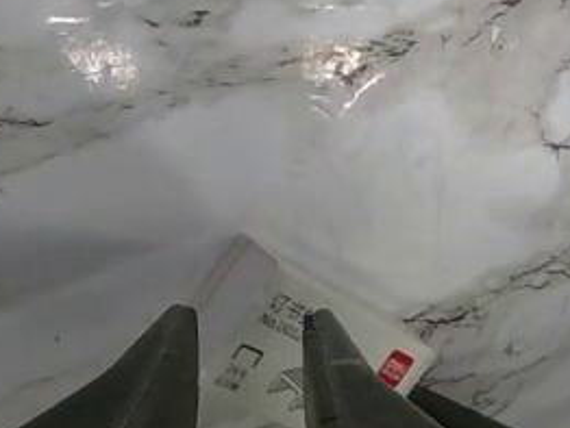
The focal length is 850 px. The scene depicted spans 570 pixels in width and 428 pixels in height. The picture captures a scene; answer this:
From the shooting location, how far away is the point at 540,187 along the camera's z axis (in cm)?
21.5

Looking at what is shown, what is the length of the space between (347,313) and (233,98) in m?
0.064

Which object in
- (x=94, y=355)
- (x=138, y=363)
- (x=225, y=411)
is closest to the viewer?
(x=138, y=363)

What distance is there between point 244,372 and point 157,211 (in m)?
0.039

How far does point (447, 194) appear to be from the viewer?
0.199 meters

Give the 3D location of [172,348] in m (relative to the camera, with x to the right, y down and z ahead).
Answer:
(-0.016, 0.019, 0.121)

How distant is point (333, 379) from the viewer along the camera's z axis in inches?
4.19

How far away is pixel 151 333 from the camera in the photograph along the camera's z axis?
0.426 feet

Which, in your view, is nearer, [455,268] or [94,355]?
[94,355]

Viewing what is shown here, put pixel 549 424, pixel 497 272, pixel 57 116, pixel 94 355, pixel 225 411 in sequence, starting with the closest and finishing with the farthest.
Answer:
pixel 57 116 < pixel 94 355 < pixel 225 411 < pixel 497 272 < pixel 549 424

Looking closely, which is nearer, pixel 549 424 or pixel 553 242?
pixel 553 242

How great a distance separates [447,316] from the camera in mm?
219

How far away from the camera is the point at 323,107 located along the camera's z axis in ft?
0.562

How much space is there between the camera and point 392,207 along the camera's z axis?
19.2cm

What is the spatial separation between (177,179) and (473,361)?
0.365ft

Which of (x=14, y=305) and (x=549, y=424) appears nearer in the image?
(x=14, y=305)

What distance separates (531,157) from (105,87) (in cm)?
11.0

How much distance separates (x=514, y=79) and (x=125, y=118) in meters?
0.092

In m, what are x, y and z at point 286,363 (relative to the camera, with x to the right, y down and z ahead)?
(0.000, 0.031, 0.177)

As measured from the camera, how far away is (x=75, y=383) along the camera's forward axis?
17.1cm

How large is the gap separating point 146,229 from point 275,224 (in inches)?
1.13

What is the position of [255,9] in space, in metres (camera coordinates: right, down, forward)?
(-0.005, -0.037, 0.154)

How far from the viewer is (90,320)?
16.6 centimetres
